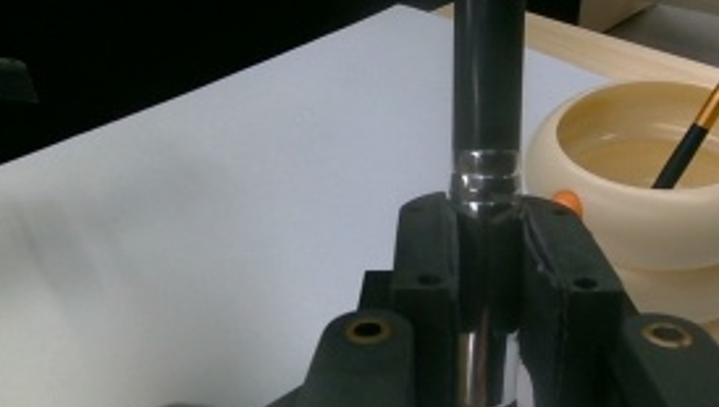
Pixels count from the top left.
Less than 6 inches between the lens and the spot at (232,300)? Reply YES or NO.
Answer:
NO
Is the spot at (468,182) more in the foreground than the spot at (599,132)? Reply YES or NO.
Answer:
YES
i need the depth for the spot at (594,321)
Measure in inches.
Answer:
2.7 inches
